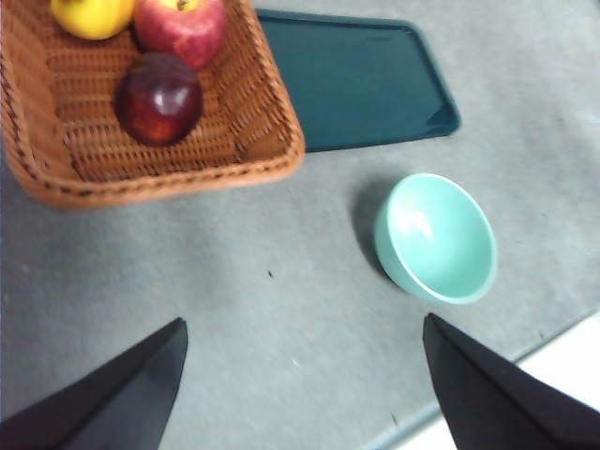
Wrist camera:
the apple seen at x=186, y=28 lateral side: left
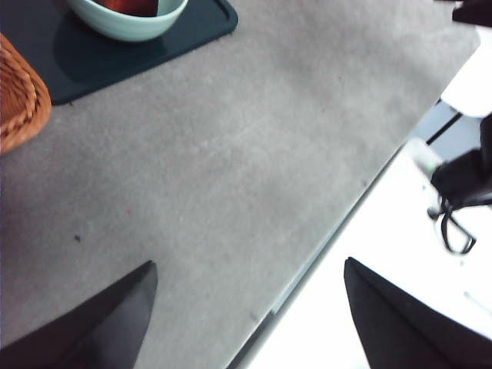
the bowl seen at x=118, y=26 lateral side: left
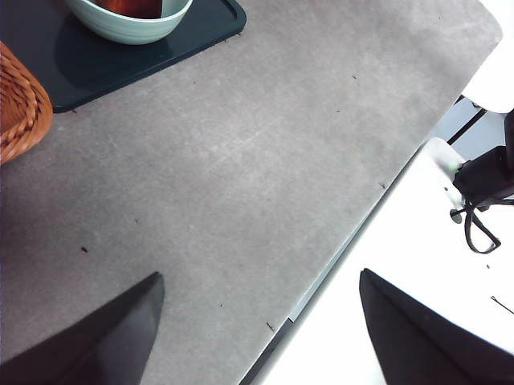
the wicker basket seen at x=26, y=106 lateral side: left
